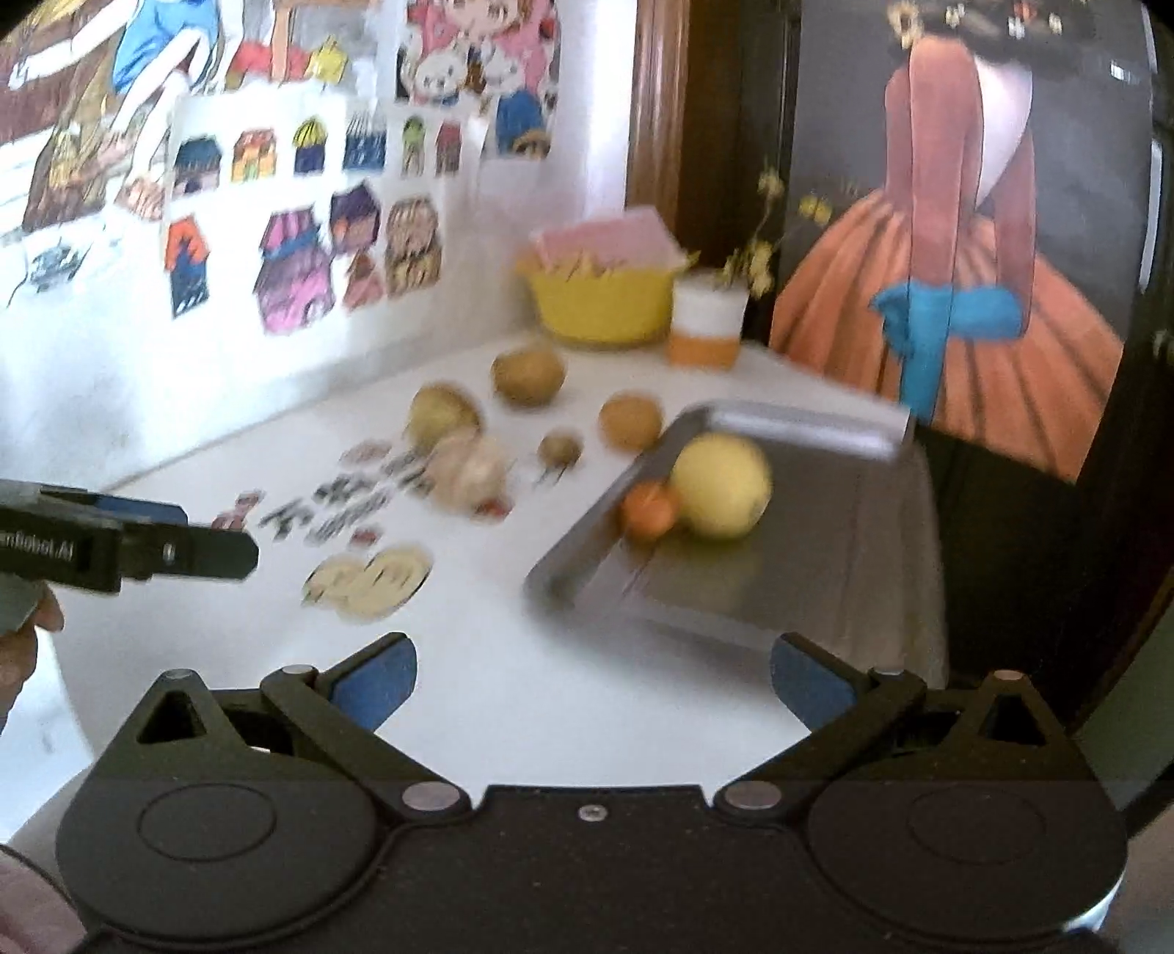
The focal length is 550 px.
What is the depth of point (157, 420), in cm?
34.1
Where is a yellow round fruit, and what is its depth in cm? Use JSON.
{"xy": [722, 484], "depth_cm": 29.7}
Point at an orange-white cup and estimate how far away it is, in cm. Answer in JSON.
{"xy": [706, 323], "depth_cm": 54.9}
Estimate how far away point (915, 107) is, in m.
0.546
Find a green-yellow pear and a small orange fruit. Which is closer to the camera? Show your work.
Green-yellow pear: at (440, 414), depth ≈ 35.9 cm
Small orange fruit: at (649, 510), depth ≈ 31.2 cm
Comparison: 31.2 < 35.9
Answer: small orange fruit
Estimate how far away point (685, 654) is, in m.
0.233
